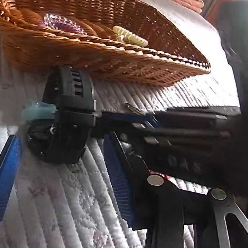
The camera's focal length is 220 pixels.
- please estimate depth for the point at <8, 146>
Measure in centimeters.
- That's 9.9 cm.
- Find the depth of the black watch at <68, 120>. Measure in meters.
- That's 0.127 m.
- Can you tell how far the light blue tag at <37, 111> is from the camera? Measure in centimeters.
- The depth is 15.3 cm.
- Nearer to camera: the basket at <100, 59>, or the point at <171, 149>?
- The point at <171, 149>, it seems.
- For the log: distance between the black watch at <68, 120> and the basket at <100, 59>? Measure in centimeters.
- It's about 8.6 cm.
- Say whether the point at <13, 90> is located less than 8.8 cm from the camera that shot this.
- no
